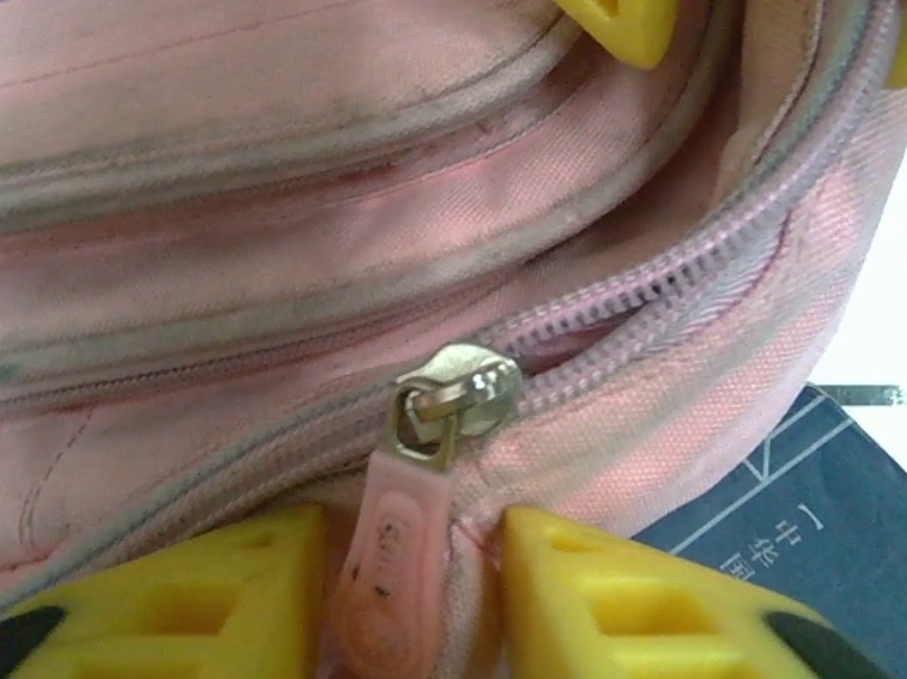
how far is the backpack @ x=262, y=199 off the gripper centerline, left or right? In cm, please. 2.4 cm left
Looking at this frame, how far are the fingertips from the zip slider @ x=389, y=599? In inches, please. about 0.8 in
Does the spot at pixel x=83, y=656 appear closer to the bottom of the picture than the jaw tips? yes
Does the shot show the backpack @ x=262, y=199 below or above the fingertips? above
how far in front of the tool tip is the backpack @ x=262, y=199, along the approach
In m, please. about 0.034 m
